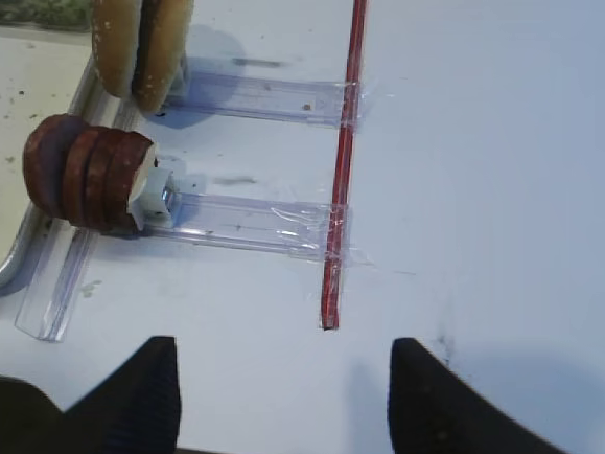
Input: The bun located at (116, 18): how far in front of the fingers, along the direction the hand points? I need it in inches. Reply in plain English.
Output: Around 8.9in to go.
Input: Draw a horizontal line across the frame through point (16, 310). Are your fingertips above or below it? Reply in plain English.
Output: In the frame, the fingertips are below point (16, 310).
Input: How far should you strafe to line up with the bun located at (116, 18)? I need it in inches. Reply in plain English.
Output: Roughly 3.8in left.
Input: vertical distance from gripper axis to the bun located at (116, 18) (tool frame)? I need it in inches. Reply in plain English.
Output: 3.2in up.
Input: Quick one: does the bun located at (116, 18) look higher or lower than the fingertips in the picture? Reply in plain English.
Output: The bun located at (116, 18) is higher in the picture.
